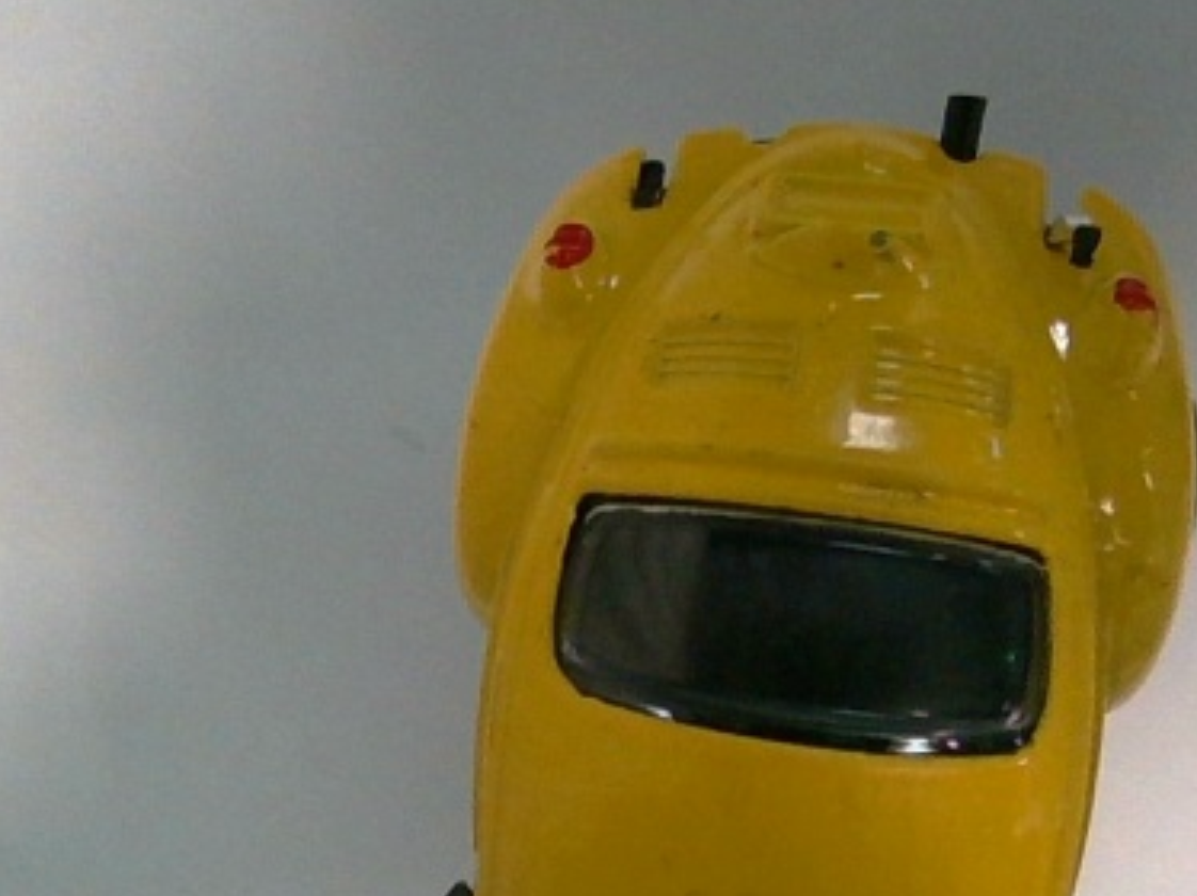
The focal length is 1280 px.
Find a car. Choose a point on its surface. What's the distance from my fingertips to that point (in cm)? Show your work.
Where the fingertips would meet: at (719, 895), depth ≈ 10.2 cm
Car: at (833, 446), depth ≈ 6.9 cm
Ahead = object depth - fingertip depth = 6.9 - 10.2 = -3.3 cm
Right of the fingertips ≈ 0.3 cm
Down from the fingertips ≈ -3.1 cm
Straight-line distance = √(ahead² + right² + down²) = √((-3.3)² + 0.3² + (-3.1)²) = 4.5 cm
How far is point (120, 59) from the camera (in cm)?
17.4
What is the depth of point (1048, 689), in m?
0.070
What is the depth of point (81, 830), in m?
0.209
